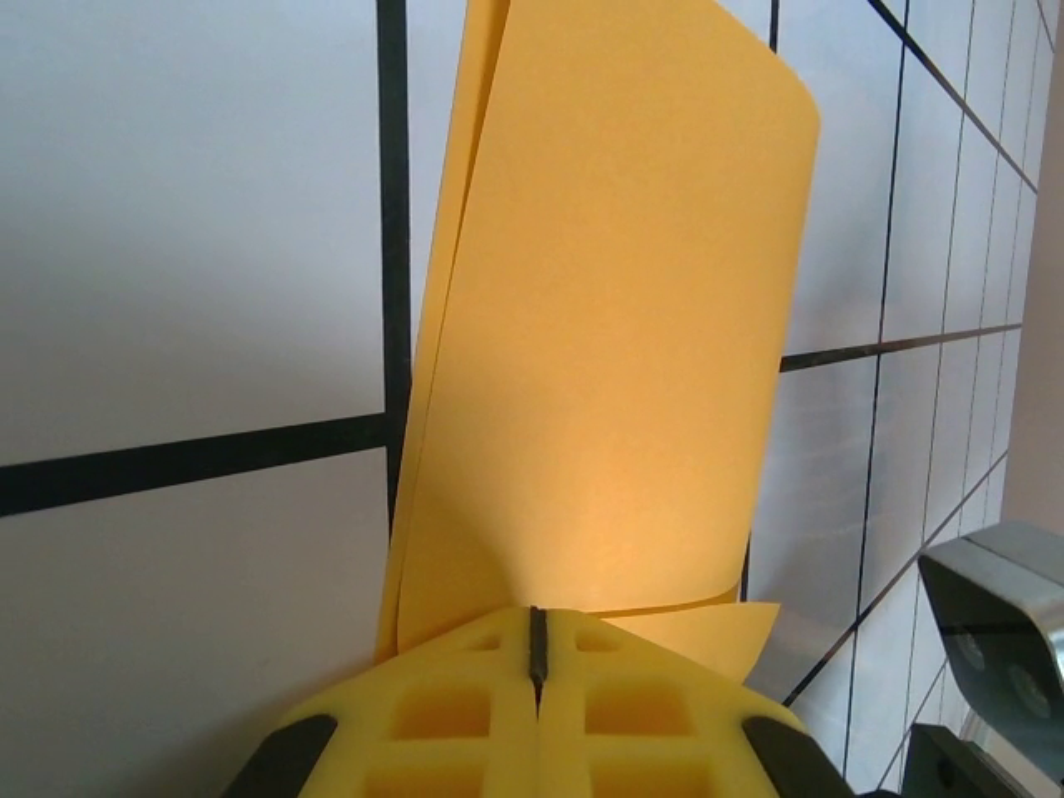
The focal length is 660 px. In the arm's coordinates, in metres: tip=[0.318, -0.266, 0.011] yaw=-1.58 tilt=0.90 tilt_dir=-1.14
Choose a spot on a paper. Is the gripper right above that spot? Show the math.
Paper: pixel (622, 208)
Going straight down, the gripper lands at: (513, 631)
Gap right in the picture ≈ 0.022 m
Gap up in the picture ≈ 0.062 m
Picture right, in the arm's axes = (cos(yaw), sin(yaw)) = (cos(-1.58), sin(-1.58)) = (-0.009, -1.000)
Picture up, in the arm's axes = (-sin(yaw), cos(yaw)) = (1.000, -0.009)
Move = gap right × picture right + gap up × picture up = 0.022 × (-0.009, -1.000) + 0.062 × (1.000, -0.009) = (0.062, -0.023) m
Goal = tip + move = (0.318, -0.266) + (0.062, -0.023) = (0.380, -0.289) m
Distance to move = √(0.062² + (-0.023)²) = 0.066 m
Lined up (within 0.02 m)? 0.066 ≥ 0.02, so no
